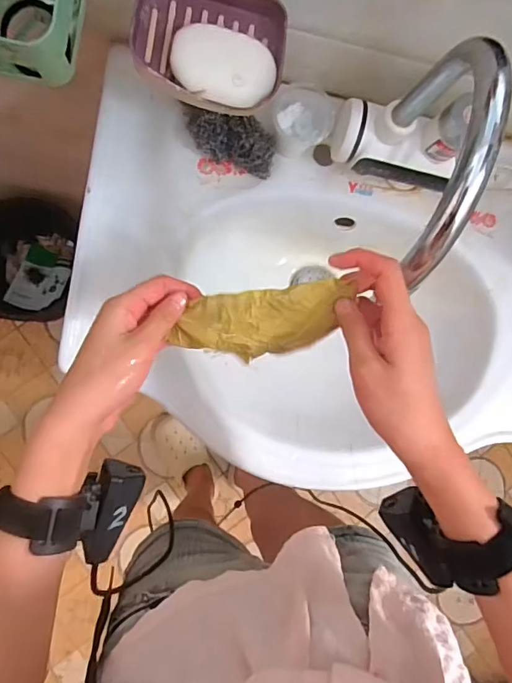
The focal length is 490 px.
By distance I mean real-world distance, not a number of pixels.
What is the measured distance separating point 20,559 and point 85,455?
70 millimetres

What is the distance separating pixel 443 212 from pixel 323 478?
340 millimetres

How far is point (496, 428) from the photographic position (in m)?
0.594

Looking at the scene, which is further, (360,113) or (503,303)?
(503,303)

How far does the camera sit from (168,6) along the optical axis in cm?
42.5

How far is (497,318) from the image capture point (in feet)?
1.965

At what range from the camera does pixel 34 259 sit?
117.8 centimetres

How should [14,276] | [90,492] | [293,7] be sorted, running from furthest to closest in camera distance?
[14,276], [293,7], [90,492]

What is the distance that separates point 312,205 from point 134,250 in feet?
0.732

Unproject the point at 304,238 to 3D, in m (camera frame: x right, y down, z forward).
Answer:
(0.063, -0.133, 0.634)

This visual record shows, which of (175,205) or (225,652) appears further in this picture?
(175,205)

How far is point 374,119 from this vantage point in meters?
0.485

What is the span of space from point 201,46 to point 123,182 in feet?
0.542

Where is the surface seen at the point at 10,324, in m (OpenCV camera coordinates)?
(-0.629, -0.044, 1.246)

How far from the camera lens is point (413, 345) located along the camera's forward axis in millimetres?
305

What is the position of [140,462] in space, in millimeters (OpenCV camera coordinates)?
(-307, 322, 1295)

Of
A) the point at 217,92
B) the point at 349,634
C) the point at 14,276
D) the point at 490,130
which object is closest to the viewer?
the point at 490,130

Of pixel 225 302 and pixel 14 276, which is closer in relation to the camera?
pixel 225 302

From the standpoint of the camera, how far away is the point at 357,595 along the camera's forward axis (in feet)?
1.447

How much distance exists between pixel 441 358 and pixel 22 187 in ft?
2.858

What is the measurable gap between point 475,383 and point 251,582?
1.187ft

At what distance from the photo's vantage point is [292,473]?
54.1 cm

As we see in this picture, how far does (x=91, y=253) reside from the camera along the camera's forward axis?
51.0 cm
